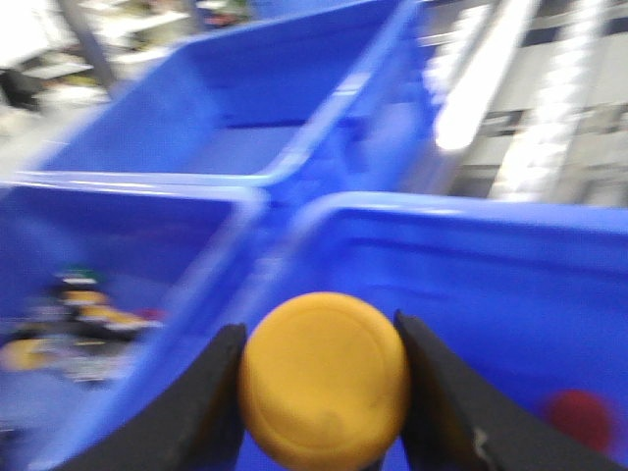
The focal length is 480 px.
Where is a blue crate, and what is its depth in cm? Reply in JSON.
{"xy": [301, 108], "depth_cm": 73.7}
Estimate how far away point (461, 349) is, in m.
0.364
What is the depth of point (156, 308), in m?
0.555
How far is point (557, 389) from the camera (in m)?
0.332
